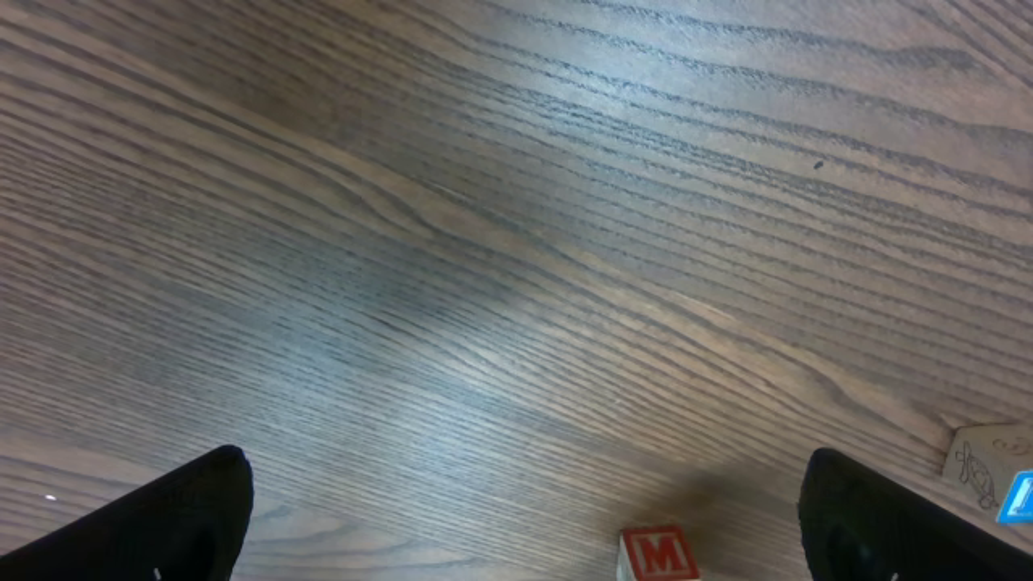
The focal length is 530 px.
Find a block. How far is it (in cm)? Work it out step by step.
Location: (654, 557)
Opposite edges: (618, 552), (690, 552)
Apparent size = 690 - 618 = 72 px
Actual size: about 3.4 cm
Distance from the camera = focal length * actual size / apparent size = 530 * 3.4 / 72 = 25.0 cm
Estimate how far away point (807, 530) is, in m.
0.090
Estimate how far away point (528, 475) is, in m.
0.239
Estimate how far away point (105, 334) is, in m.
0.195
